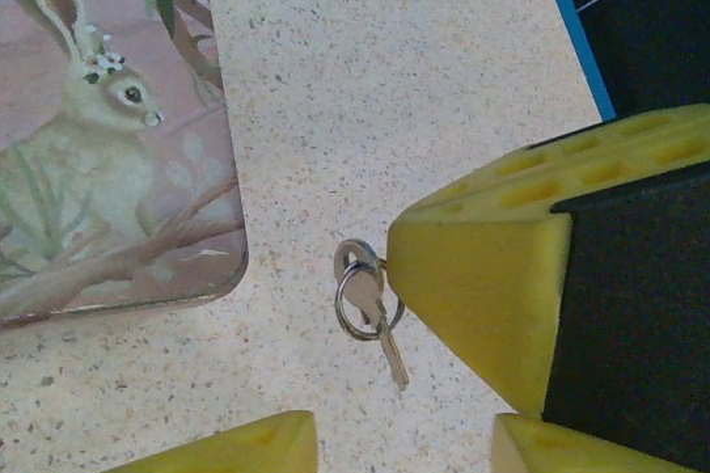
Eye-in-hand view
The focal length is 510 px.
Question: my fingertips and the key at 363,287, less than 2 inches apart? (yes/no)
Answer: yes

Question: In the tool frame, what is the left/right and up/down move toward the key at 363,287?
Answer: left 0.3 inches, up 0.8 inches

